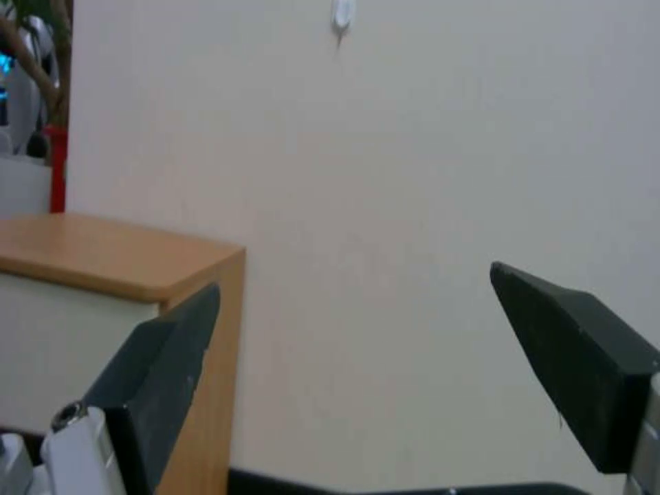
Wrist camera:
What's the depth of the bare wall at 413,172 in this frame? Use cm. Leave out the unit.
74.7
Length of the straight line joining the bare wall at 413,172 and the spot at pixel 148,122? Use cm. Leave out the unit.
60.0
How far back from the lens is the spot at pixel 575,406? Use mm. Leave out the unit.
87
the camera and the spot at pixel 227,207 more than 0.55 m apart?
yes
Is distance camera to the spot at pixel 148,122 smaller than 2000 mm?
yes
